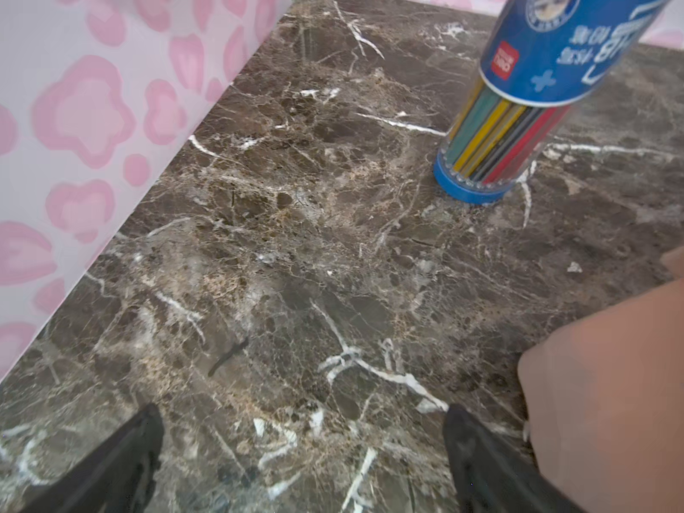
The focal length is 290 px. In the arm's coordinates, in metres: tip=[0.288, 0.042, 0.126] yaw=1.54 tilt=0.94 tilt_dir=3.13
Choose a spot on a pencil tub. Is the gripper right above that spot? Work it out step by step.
Pencil tub: pixel (556, 43)
Spot straight below the gripper: (305, 415)
Error right in the picture: about 0.127 m
Error up in the picture: about 0.152 m
Picture right, in the arm's axes = (cos(yaw), sin(yaw)) = (cos(1.54), sin(1.54)) = (0.031, 1.000)
Picture up, in the arm's axes = (-sin(yaw), cos(yaw)) = (-1.000, 0.031)
Move = error right * picture right + error up * picture up = 0.127 * (0.031, 1.000) + 0.152 * (-1.000, 0.031) = (-0.148, 0.132) m
New position = tip + move = (0.288, 0.042) + (-0.148, 0.132) = (0.140, 0.174) m
Length of the move = sqrt((-0.148)^2 + 0.132^2) = 0.198 m
Lined up (within 0.02 m)? 0.198 >= 0.02, so no
